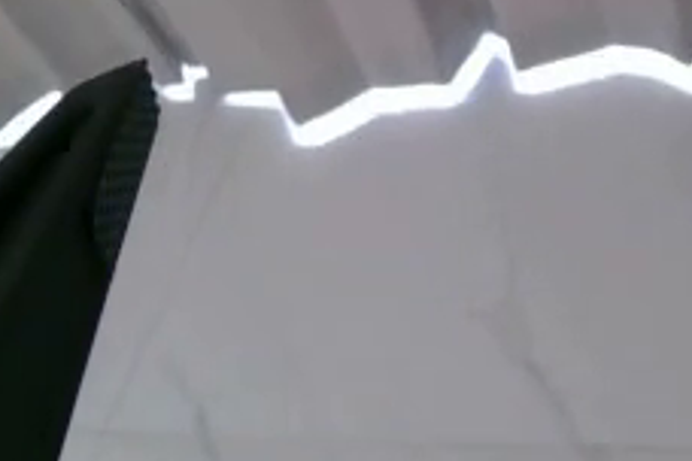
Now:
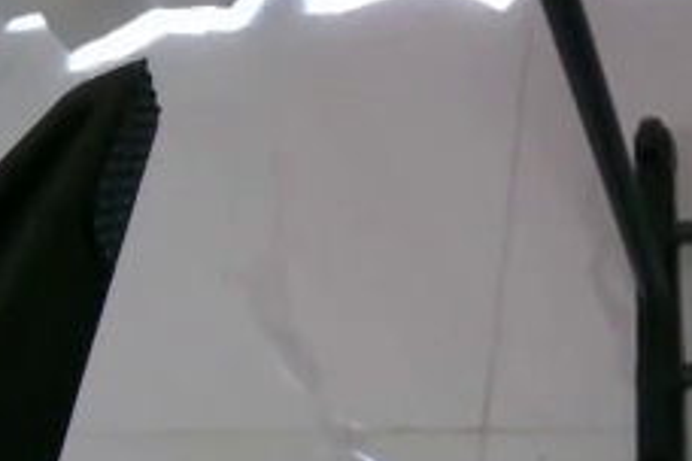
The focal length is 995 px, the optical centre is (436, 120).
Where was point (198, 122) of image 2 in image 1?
[425, 185]
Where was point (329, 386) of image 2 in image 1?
[572, 412]
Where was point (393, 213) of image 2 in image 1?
[615, 267]
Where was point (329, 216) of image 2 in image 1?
[558, 267]
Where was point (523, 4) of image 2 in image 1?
out of view
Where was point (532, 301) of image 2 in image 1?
out of view
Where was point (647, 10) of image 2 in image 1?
out of view
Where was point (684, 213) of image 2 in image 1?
out of view
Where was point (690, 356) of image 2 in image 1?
out of view
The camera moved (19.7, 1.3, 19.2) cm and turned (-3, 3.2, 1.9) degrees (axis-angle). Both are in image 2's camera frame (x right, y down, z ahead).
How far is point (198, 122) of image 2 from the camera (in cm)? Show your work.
Match in image 1: (425, 185)
Lens distortion: small
With the camera's turn undone = (425, 185) rotated by (3, -3.2, -1.9) degrees = (371, 134)
Parallax in x = 371 - 198 = 173 px
Pixels from centre = 371 - 436 = -65 px
Depth = (focal length × move right - pixels from centre × move ahead) / parallax = (995 × 19.7 - (-65) × 19.2) / 173 = (19601.5 - (-1248)) / 173 = 20849.5 / 173 = 120.5 cm
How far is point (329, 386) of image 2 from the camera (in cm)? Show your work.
Match in image 1: (572, 412)
Lens distortion: small
With the camera's turn undone = (572, 412) rotated by (3, -3.2, -1.9) degrees = (523, 351)
Parallax in x = 523 - 329 = 194 px
Pixels from centre = 523 - 436 = 87 px
Depth = (focal length × move right - pixels from centre × move ahead) / parallax = (995 × 19.7 - 87 × 19.2) / 194 = (19601.5 - 1670.4) / 194 = 17931.1 / 194 = 92.4 cm
